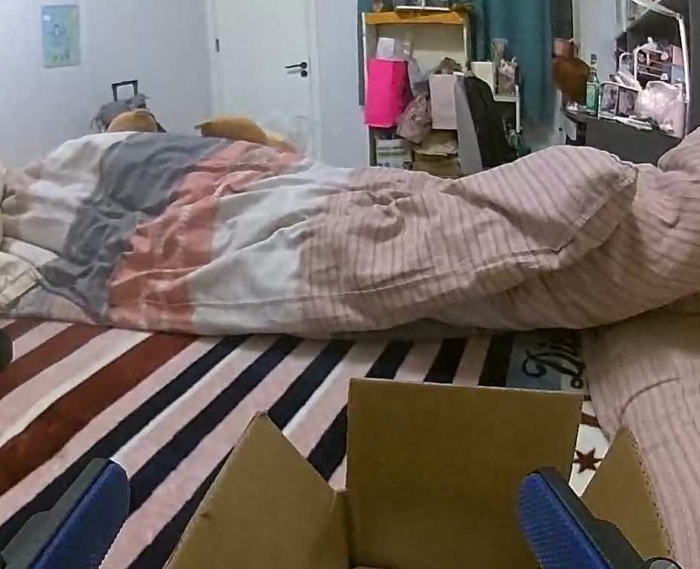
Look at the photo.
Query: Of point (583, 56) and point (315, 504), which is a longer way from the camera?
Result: Point (583, 56).
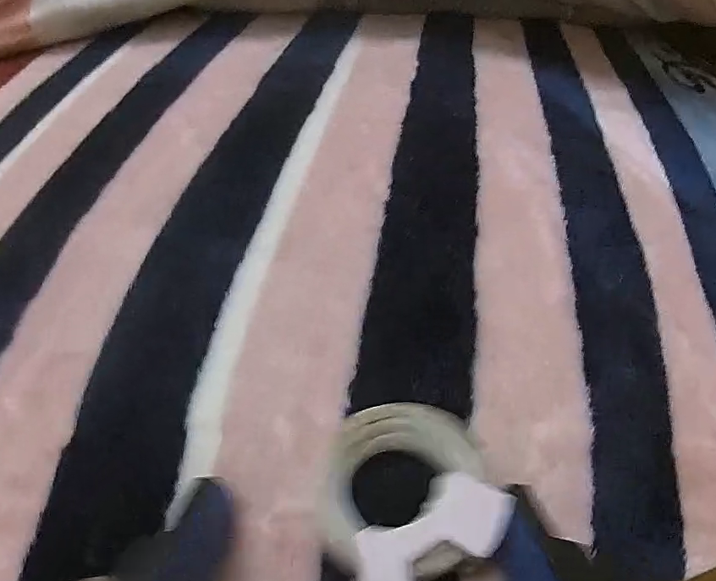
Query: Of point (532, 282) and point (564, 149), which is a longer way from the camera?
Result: Point (564, 149).
